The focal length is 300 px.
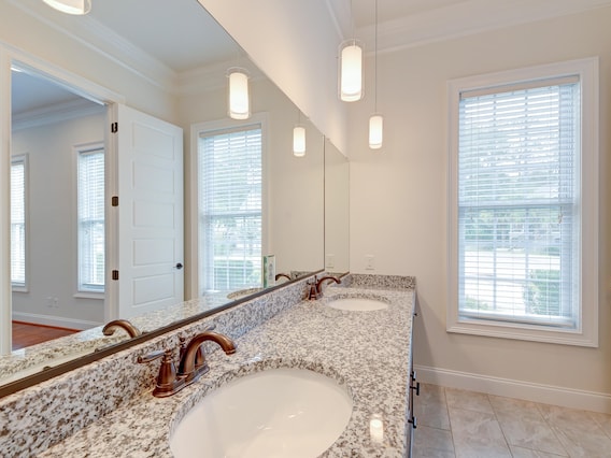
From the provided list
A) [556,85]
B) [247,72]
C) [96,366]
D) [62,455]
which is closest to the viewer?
[62,455]

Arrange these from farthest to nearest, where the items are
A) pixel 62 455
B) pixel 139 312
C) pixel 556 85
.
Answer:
pixel 556 85 > pixel 139 312 > pixel 62 455

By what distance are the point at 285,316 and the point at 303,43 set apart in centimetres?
160

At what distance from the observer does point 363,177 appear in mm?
2614

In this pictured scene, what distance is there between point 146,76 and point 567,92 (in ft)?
8.76

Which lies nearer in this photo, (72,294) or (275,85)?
(72,294)

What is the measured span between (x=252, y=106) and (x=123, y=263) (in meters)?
0.84

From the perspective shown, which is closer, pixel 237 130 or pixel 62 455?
pixel 62 455

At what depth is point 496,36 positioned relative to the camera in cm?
223

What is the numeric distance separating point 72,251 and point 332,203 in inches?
73.3

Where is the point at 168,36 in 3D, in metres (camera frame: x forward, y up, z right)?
(0.94, 0.60, -0.43)

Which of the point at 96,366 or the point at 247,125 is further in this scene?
the point at 247,125

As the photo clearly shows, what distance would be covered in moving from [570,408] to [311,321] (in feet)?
6.89

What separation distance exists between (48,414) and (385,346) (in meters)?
0.93

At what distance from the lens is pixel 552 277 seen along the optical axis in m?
2.14

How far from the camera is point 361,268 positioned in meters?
2.62

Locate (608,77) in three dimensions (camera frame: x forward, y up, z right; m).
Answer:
(1.99, 1.01, 2.03)

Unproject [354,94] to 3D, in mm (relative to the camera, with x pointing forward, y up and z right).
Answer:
(1531, 689, 251)

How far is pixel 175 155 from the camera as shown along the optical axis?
1018 mm

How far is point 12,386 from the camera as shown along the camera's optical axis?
0.51 m

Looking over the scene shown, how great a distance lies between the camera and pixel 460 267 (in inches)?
92.4

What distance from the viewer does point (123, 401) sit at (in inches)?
26.5

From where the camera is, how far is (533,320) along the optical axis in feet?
7.12
